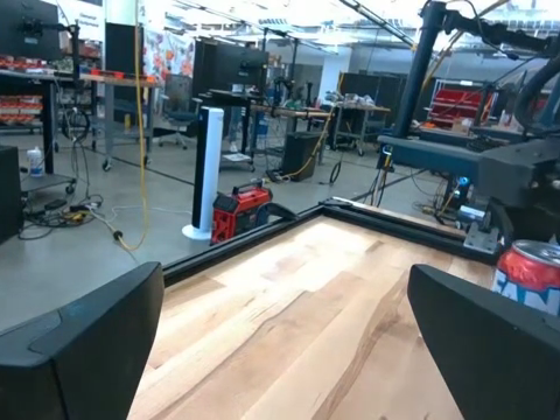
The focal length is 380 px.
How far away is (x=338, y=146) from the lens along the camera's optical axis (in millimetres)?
5512

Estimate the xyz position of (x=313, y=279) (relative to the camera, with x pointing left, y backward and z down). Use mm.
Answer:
(-46, -543, 99)

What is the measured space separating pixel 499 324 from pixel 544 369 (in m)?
0.011

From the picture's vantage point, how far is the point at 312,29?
518.9 centimetres

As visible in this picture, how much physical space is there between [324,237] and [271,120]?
480.5cm

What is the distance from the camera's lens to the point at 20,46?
2.376 metres

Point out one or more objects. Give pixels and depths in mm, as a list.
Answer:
- can [543,280]: 293 mm

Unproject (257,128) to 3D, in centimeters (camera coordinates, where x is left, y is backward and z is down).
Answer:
(29.0, -471.4, -100.9)

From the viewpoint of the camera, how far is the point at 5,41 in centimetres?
227.5

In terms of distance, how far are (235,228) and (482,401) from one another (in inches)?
93.60

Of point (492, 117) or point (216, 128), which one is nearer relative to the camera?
point (216, 128)

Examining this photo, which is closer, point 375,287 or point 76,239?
point 375,287

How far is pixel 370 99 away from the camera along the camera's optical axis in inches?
198.87

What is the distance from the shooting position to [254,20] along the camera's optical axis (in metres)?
5.184

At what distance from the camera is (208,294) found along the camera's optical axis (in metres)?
0.463

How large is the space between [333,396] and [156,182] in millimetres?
3616

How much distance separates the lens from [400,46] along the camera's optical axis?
516.1 cm

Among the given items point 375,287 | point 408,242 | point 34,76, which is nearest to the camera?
point 375,287
